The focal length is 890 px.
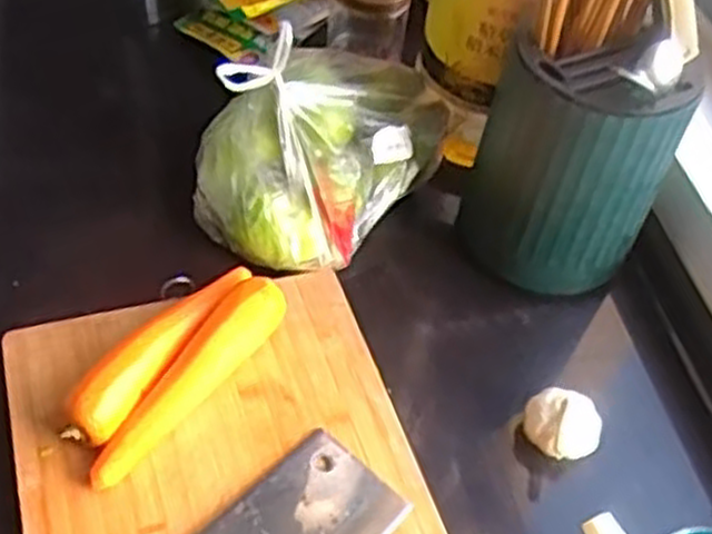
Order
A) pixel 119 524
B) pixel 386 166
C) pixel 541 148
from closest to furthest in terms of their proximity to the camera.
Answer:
1. pixel 119 524
2. pixel 541 148
3. pixel 386 166

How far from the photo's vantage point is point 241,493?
0.610m

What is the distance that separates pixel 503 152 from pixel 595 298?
7.08 inches

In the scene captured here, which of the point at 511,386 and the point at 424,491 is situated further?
the point at 511,386

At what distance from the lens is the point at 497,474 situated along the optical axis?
69.8cm

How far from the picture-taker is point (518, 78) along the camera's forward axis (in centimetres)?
67.5

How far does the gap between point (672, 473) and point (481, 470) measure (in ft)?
0.502

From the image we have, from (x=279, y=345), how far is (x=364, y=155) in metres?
0.183

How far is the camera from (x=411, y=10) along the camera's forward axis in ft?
3.024

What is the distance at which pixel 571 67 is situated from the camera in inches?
26.30

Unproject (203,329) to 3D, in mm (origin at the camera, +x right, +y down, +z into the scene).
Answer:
(-113, 46, 656)

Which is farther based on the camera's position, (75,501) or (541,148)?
(541,148)

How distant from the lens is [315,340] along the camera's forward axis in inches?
27.49

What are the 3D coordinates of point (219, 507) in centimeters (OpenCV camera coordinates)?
(-9.2, 16.3, 60.4)

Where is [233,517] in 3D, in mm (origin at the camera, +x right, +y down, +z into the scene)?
(-82, 167, 595)

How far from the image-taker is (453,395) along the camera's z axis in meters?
0.724

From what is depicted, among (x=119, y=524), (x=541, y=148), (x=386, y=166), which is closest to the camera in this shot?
(x=119, y=524)

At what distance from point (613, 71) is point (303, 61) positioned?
0.256 m

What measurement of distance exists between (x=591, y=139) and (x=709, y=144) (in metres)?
0.125

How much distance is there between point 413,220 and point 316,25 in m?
0.246

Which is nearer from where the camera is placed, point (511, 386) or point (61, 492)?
point (61, 492)

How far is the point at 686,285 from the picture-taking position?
76.4cm

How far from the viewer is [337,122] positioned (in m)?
0.746
